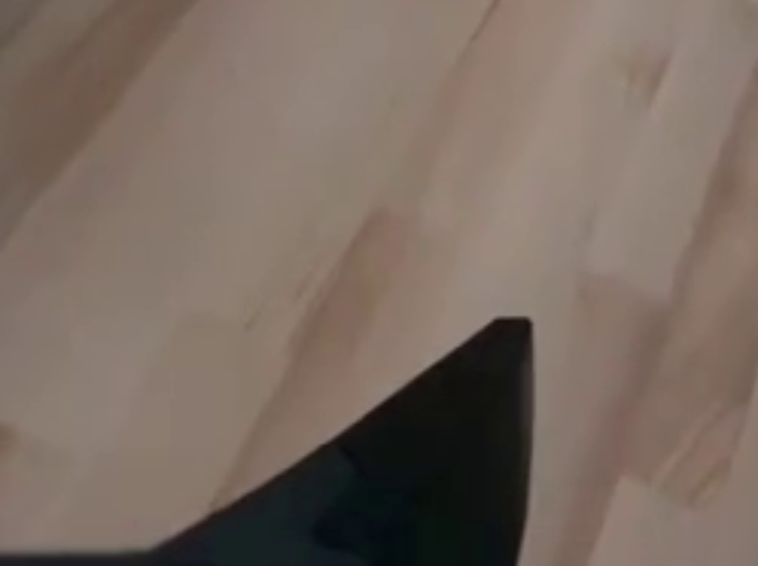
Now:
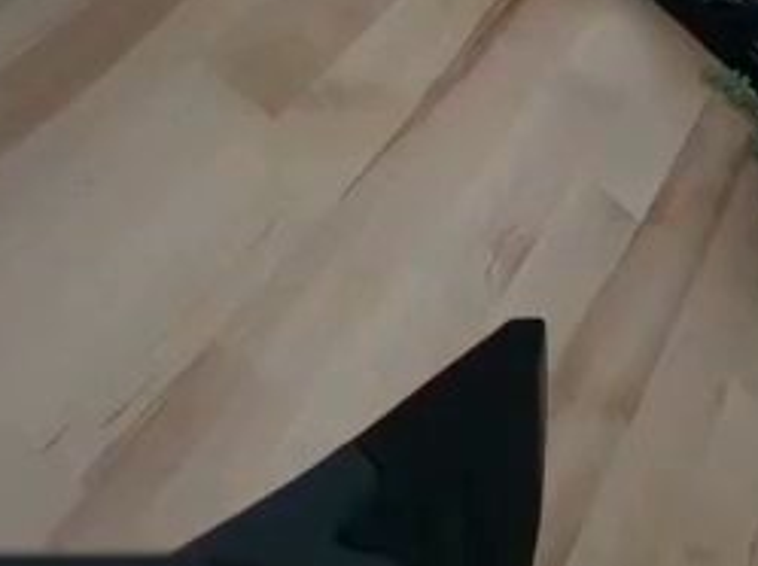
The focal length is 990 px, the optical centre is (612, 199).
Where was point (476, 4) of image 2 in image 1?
out of view
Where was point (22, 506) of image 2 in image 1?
[240, 378]
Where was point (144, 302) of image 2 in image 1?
[305, 179]
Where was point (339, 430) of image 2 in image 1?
[513, 268]
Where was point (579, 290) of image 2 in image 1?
[723, 98]
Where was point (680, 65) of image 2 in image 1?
out of view
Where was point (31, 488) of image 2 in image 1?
[244, 361]
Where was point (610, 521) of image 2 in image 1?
out of view
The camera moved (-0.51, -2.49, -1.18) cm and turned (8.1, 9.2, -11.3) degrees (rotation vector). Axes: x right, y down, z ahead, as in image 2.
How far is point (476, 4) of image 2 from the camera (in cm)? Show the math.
In image 1: out of view, so can't triangulate
Depth: about 57.7 cm
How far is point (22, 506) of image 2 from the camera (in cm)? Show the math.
In image 1: (240, 378)
Lens distortion: small
Corrected for the turn = (240, 378) rotated by (-8.1, -9.2, 11.3) degrees = (-17, 444)
Parallax in y = 444 - 506 = -62 px
Pixels from centre = 444 - 199 = 245 px
Depth = (focal length * move down - pixels from centre * move ahead) / parallax = (990 * (-2.49) - 245 * (-1.18)) / (-62) = (-2465.1 - (-289.1)) / (-62) = -2176 / (-62) = 35.1 cm
